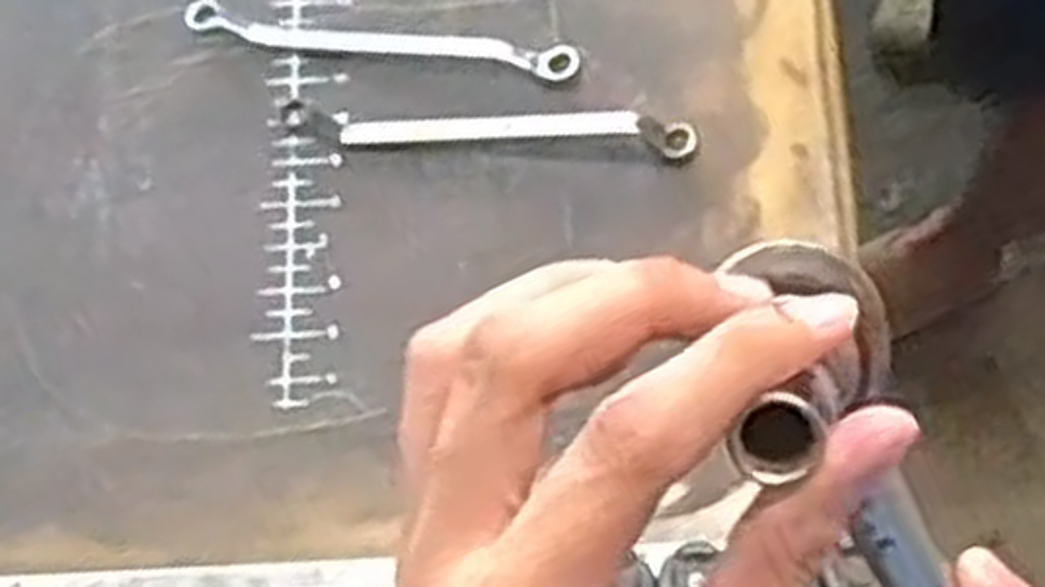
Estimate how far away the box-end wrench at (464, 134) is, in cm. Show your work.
Edges: (281, 121), (700, 142)
Actual size across the view ~ 21.7 cm
Apparent size = sqrt((700 - 281)**2 + (142 - 121)**2) = 420 px
Focal length ~ 1510 px
Distance = focal length * actual size / apparent size = 1510 * 21.7 / 420 = 78.0 cm
